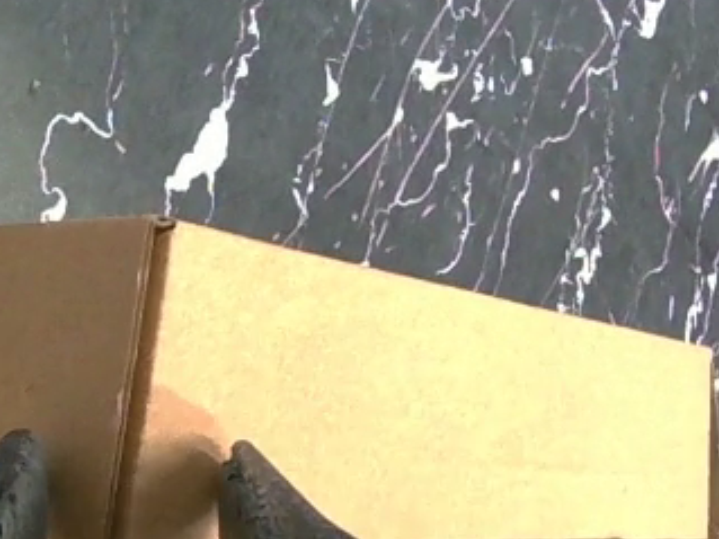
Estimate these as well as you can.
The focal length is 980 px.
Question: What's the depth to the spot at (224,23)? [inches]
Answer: 10.5 inches

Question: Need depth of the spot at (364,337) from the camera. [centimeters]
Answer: 16.6 centimeters

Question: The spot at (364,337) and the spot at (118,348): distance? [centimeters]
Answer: 4.6 centimeters

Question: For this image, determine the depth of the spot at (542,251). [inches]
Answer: 15.0 inches

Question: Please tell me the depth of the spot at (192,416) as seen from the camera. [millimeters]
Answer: 139 millimeters

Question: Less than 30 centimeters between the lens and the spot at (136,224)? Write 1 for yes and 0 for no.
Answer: 1

